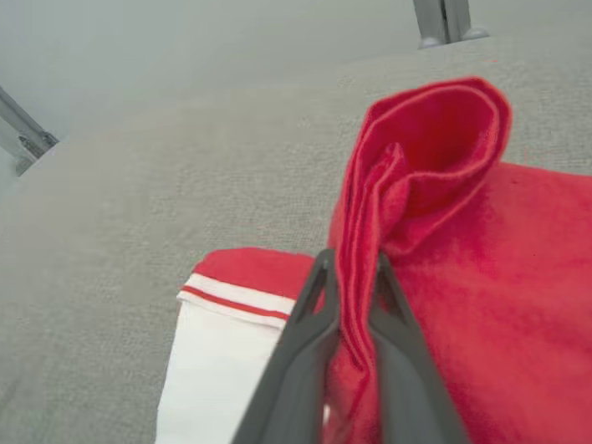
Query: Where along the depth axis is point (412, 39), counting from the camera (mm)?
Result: roughly 637 mm
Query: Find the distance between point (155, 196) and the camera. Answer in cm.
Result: roughly 35.3 cm
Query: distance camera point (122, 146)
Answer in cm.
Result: roughly 45.1 cm
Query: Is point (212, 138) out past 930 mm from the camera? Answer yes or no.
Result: no
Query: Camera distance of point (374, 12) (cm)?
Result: roughly 62.9 cm
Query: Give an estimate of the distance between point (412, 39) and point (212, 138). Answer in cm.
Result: roughly 42.0 cm
